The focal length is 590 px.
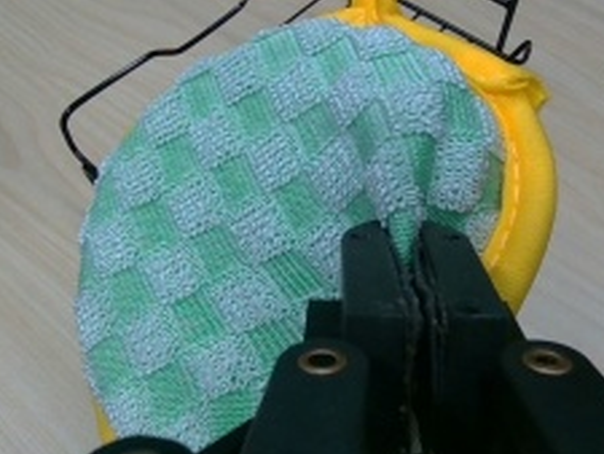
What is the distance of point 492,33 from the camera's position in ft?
1.213

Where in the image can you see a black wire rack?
(183,47)

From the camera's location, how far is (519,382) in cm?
6.5

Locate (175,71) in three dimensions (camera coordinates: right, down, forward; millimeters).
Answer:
(-77, -97, 370)

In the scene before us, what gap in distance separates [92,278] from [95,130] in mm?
213

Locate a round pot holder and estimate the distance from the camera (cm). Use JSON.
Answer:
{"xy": [291, 261], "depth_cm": 12.6}

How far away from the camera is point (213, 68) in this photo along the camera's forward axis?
162mm

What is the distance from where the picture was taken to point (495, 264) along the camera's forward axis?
0.121m

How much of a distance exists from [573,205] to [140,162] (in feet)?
0.765

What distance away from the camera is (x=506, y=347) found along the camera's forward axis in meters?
0.072

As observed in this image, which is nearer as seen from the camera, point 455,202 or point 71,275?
point 455,202

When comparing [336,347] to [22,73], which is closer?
[336,347]

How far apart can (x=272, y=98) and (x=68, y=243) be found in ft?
0.684

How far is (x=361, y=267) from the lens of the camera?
90 millimetres

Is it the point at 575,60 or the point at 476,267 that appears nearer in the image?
the point at 476,267

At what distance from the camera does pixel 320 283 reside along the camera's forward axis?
121 millimetres

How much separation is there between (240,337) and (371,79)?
6.2 cm

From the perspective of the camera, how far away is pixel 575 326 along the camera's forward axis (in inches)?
10.53

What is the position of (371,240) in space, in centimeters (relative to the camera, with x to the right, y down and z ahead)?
(1.2, 0.2, 10.2)
